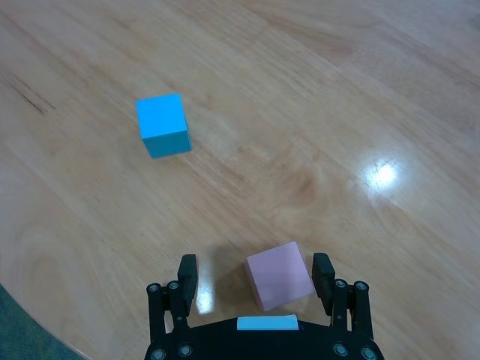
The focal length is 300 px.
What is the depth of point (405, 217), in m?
0.208
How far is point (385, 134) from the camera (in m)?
0.231
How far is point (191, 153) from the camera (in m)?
0.218
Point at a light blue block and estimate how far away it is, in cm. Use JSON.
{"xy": [162, 121], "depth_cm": 19.2}
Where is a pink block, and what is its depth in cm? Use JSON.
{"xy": [277, 273], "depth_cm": 16.6}
